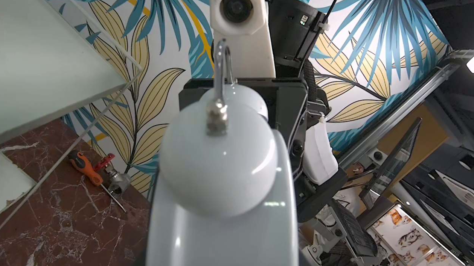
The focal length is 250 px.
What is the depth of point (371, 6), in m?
0.697
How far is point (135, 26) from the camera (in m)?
0.703
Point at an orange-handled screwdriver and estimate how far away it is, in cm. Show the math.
Location: (79, 161)
Edge pixels: (70, 153), (102, 182)
Apparent size = sqrt((102 - 70)**2 + (182 - 153)**2) = 43 px
Actual size ~ 10.1 cm
Distance = focal length * actual size / apparent size = 250 * 10.1 / 43 = 58.7 cm
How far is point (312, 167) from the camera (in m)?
0.429
